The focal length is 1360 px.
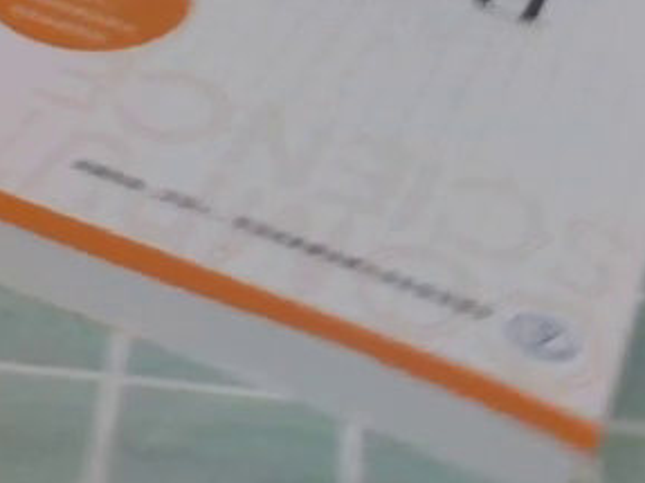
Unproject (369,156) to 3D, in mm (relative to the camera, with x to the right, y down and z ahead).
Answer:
(11, -19, 305)

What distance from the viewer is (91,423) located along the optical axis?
263 millimetres

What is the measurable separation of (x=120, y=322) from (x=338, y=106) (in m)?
0.076

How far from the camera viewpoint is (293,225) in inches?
11.19

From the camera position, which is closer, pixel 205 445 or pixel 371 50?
pixel 205 445

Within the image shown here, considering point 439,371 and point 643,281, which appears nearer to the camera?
point 439,371

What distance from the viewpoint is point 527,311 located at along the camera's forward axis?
0.908ft

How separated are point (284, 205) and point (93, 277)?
4.3 centimetres

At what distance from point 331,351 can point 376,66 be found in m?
0.093

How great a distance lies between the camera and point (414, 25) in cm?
34.6

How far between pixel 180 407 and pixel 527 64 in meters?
0.132

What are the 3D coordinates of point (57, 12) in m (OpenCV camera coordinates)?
(-0.065, -0.056, 0.329)

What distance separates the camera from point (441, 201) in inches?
11.71

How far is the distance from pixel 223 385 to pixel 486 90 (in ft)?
0.343

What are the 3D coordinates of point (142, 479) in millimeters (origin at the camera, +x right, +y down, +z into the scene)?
(-33, 44, 255)

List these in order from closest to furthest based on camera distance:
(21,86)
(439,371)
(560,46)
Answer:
(439,371)
(21,86)
(560,46)

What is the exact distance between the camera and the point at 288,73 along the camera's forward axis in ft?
1.061

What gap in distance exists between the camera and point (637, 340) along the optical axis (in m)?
0.300

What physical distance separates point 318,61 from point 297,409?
0.315 ft

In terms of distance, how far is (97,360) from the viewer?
274mm

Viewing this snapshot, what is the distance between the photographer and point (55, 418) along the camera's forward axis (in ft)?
0.860

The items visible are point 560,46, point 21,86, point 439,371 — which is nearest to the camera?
point 439,371

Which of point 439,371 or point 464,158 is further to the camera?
point 464,158
